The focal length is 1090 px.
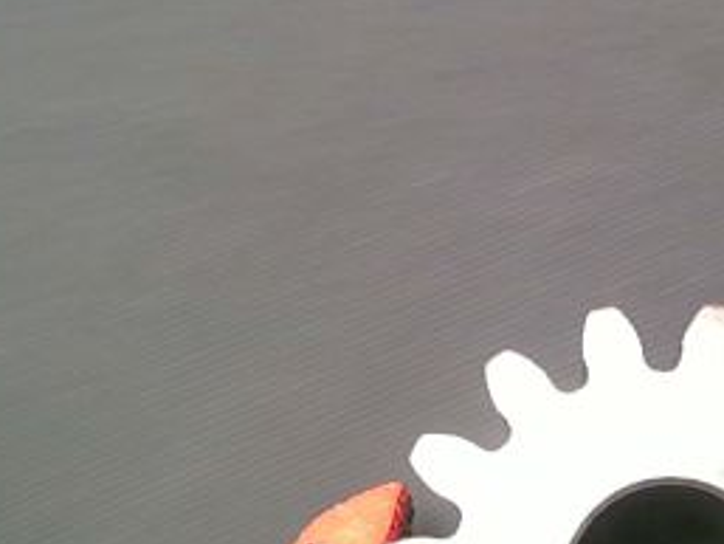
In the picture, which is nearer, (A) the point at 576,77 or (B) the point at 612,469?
(B) the point at 612,469

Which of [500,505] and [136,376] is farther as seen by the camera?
[136,376]

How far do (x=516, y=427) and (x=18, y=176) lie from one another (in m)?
0.073

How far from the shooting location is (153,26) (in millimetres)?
130

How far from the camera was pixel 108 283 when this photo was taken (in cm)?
12.4

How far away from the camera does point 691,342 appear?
77 mm

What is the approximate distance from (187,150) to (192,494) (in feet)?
0.123

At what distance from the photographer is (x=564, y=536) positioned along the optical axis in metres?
0.075

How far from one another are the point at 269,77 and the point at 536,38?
31mm

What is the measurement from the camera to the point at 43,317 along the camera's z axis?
0.124 m

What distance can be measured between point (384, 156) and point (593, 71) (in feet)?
0.083

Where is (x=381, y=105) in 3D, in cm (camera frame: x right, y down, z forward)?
(0.2, -1.9, 12.3)

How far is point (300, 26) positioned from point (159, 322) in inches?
1.45

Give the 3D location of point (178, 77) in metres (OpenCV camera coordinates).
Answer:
(-0.020, -0.022, 0.128)

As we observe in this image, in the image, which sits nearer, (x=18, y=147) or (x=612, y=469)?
(x=612, y=469)

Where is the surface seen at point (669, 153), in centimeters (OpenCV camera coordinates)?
(3.4, -1.3, 11.6)

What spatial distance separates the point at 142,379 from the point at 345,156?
3.2 cm

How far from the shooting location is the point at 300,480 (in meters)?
0.114

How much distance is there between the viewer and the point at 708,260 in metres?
0.113

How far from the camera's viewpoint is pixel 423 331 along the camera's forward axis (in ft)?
0.382

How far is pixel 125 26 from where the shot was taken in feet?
0.427
